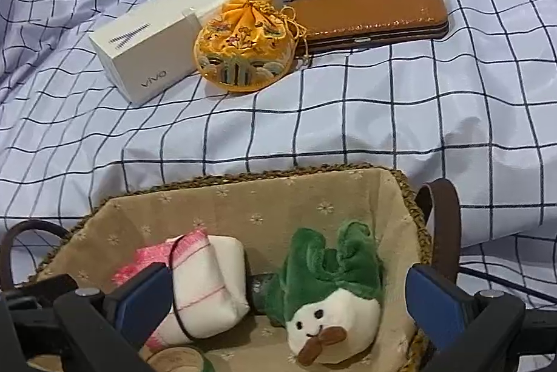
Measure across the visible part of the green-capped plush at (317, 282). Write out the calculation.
True span ≈ 8.1 cm
Edge pixels: (310, 228), (329, 364)
Span in pixels = √((329 - 310)² + (364 - 228)²) = 137 px
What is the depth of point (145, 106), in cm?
39.7
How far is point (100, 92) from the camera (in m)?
0.43
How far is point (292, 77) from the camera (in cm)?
34.8
